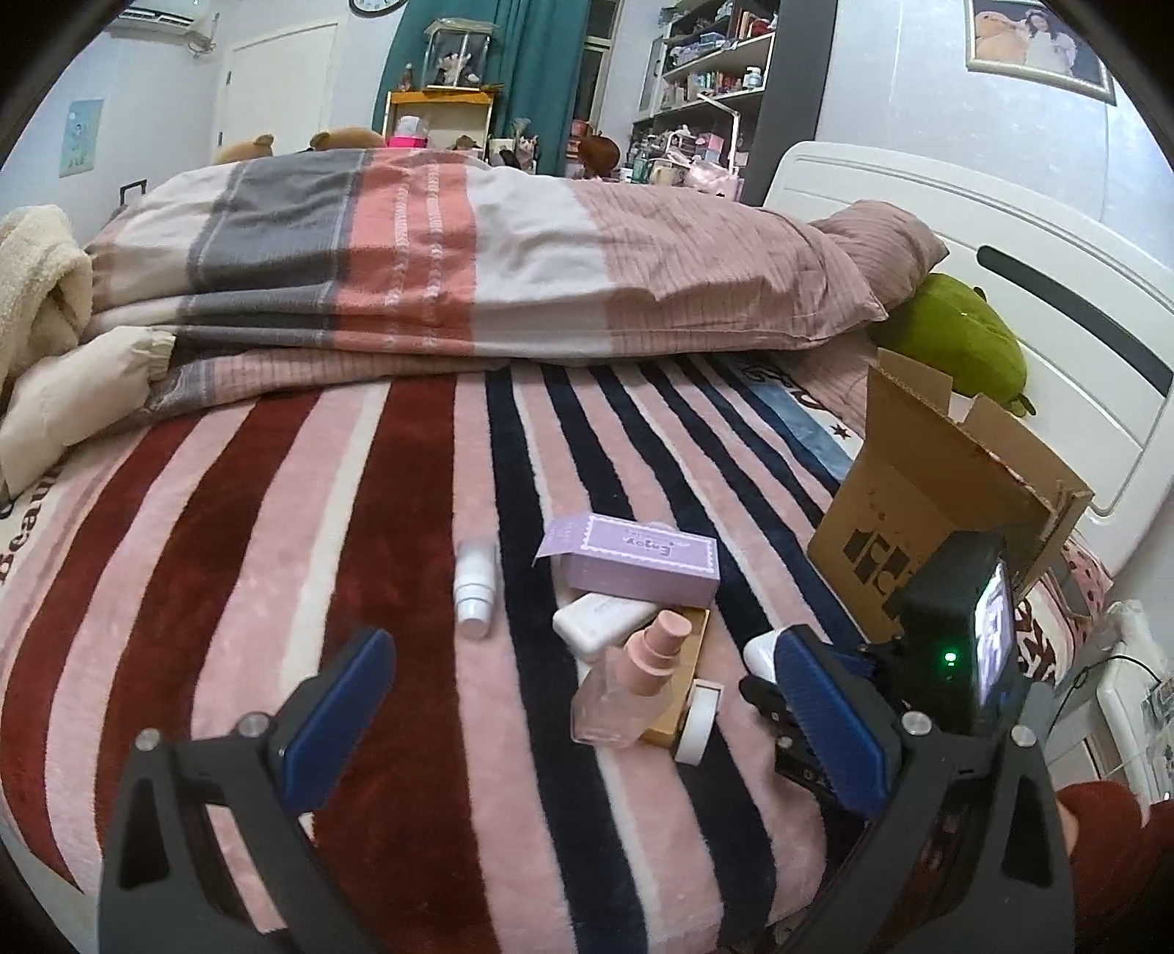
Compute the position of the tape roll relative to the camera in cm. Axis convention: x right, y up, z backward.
(5.5, -9.5, -19.0)
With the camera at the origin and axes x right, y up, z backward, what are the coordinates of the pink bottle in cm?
(1.8, -8.5, -18.0)
